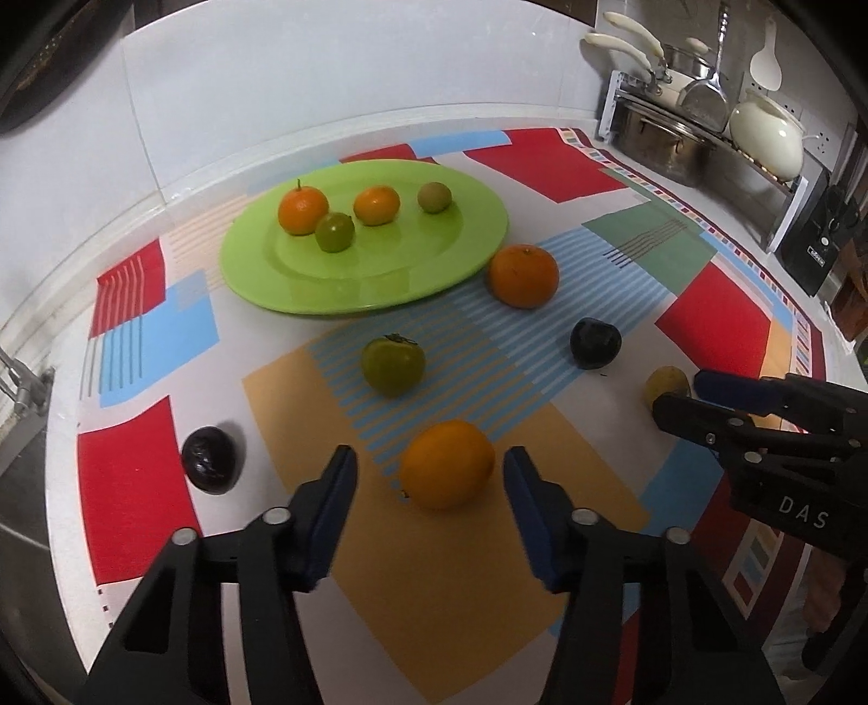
Which direction, right or left, gets the dark round fruit near (x=595, y=341) over to the orange near (x=447, y=463)?

left

To bring the green plate near (x=411, y=258) to the dark round fruit near (x=595, y=341), should the robot move it toward the left or the right side of the image?

right

Image-space vertical direction needed to move the orange near (x=447, y=463) onto the green plate near (x=411, y=258): up or down?

up

To place the green fruit near (x=393, y=360) at the dark round fruit near (x=595, y=341), which direction across the image would it travel, left or right?

right

Is the green fruit near (x=393, y=360) too wide for the jaws at an opening of 2 inches? Reply YES or NO.

NO

Quick check: is the orange near (x=447, y=463) more than 2 inches wide? Reply YES or NO.

NO

Does the orange near (x=447, y=463) have to move farther from or closer to the camera to get to the green plate near (x=411, y=258)?

farther

Depth check: is the green plate near (x=411, y=258) closer to or farther from the camera than the green fruit near (x=393, y=360) is? Answer closer or farther.

farther

